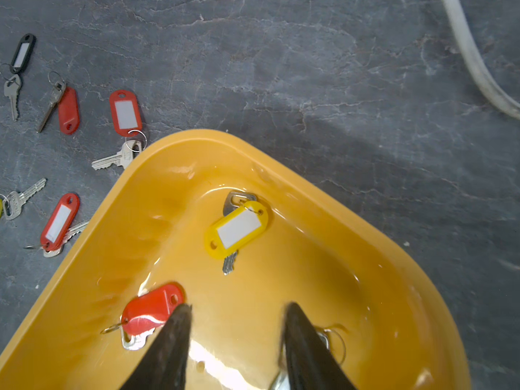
Measure the sideways offset of the red tag @ (x=156, y=310) from the jaws. Measure in inches. Digits only. Use signs: + is right. -2.3
What's the depth to the yellow tag @ (x=236, y=231) (inches)? Digits only. 6.5
What's the forward offset of the red tag @ (x=156, y=310) from the fingertips along the tool axis (inches)? Digits only. 1.9
